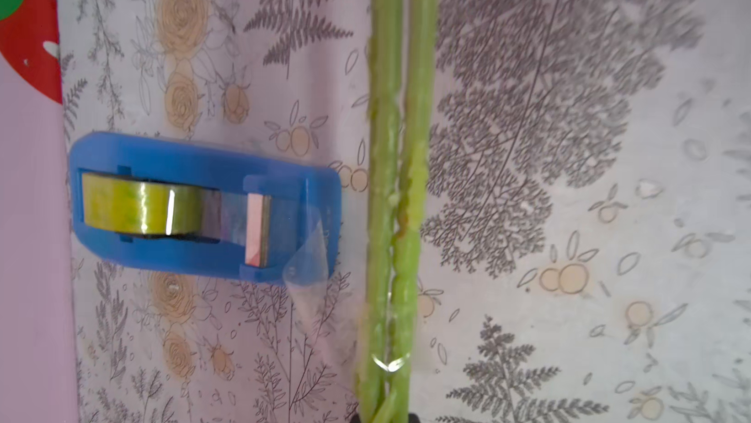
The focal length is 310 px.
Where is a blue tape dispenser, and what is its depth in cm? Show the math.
Position in the image: (178, 207)
Endpoints: (71, 193), (340, 227)
Size in pixels = √((340 − 71)² + (227 − 193)²) = 271 px
Physical size ≈ 11.4 cm
Depth = focal length × physical size / size in pixels = 310 × 11.4 / 271 = 13.0 cm
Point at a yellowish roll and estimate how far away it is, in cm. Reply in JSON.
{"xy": [129, 207], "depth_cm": 11.4}
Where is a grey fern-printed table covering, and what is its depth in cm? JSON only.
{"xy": [625, 353], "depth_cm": 11.0}
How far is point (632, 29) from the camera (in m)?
0.097
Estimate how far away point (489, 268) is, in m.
0.122
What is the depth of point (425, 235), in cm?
12.9
